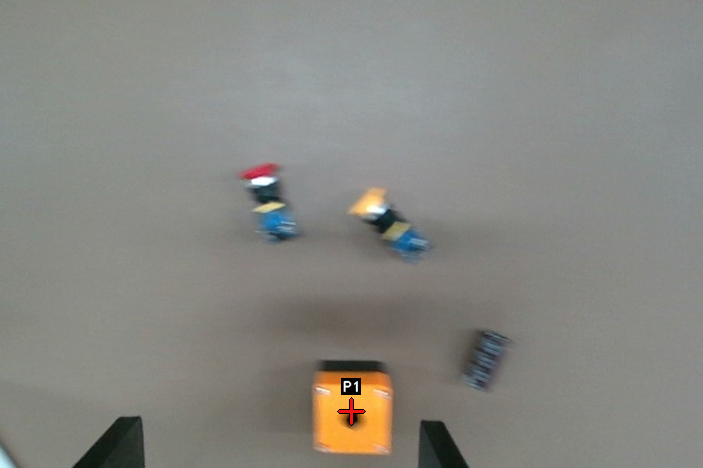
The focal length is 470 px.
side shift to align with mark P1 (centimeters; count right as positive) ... 4.9
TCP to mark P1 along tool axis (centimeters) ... 31.3
